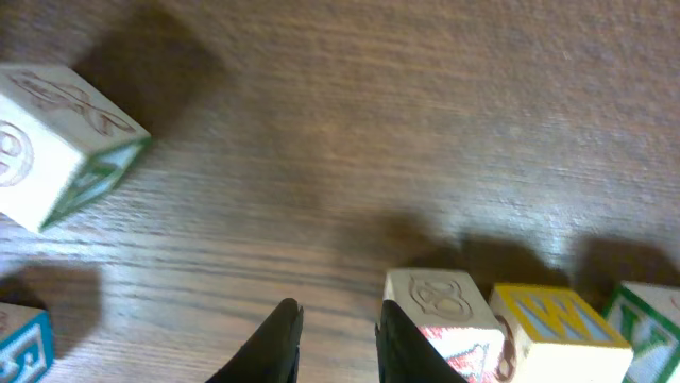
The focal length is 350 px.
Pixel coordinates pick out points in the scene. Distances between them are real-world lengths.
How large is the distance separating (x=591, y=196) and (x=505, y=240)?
0.031 meters

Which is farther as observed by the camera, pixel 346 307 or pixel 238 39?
pixel 346 307

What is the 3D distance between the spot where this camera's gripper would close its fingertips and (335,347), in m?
0.050

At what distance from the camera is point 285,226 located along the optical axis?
120 mm

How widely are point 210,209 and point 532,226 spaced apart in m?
0.111

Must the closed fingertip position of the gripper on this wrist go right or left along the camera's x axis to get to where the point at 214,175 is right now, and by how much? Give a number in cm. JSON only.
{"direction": "left", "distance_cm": 4.1}

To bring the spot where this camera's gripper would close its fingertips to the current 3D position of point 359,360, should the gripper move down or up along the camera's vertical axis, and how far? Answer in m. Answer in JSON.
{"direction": "down", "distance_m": 0.033}

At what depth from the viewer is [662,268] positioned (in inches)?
4.77

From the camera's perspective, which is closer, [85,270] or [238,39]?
[238,39]

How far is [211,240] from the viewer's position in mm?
123

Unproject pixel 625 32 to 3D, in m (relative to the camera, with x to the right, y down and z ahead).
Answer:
(0.082, -0.045, 0.097)

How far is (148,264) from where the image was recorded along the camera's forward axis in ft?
0.415

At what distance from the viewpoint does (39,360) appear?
135 millimetres

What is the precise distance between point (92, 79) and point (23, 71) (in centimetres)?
1.9

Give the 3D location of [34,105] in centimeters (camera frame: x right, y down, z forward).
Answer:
(-7.2, -2.0, 8.2)

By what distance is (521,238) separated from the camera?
0.390 feet

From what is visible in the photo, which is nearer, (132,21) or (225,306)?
(132,21)

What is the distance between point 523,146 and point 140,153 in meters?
0.124

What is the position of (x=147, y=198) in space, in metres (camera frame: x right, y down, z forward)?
(-0.065, 0.003, 0.118)

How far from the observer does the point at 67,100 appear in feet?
0.303

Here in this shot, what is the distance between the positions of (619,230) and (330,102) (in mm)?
107

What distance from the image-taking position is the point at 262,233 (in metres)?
0.121

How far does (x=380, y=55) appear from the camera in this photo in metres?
0.101

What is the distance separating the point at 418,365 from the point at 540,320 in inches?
2.68

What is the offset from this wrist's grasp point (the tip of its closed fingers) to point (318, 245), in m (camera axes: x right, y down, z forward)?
(-0.006, -0.016, 0.027)
